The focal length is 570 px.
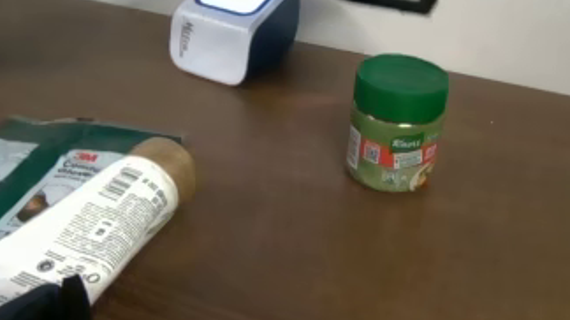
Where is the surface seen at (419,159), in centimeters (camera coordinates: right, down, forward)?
(9.6, -0.1, 39.9)

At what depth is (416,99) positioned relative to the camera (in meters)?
0.368

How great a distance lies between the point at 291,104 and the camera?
20.68 inches

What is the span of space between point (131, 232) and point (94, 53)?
0.331 m

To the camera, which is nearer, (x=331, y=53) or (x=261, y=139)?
(x=261, y=139)

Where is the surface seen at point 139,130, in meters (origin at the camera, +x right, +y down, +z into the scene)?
(-0.113, -0.024, 0.469)

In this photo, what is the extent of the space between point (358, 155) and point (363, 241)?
0.229 ft

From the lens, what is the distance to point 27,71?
56.3 centimetres

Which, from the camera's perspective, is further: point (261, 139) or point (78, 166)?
point (261, 139)

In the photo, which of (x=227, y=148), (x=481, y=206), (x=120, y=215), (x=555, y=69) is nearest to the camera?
(x=120, y=215)

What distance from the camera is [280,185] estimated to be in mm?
423

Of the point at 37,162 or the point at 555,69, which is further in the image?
the point at 555,69

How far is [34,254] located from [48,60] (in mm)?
329

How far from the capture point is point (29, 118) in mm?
488

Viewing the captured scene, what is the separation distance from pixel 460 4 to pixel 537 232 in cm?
28.3

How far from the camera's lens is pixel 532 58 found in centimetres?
56.8

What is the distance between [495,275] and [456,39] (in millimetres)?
317

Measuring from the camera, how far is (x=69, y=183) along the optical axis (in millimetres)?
392

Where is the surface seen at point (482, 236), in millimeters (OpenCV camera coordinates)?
(135, 52, 380)

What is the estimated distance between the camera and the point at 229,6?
0.548 metres

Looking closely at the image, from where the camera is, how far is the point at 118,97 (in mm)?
527

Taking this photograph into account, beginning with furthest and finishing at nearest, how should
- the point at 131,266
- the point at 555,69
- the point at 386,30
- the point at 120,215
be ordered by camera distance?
1. the point at 386,30
2. the point at 555,69
3. the point at 131,266
4. the point at 120,215

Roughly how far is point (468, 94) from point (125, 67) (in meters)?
0.341
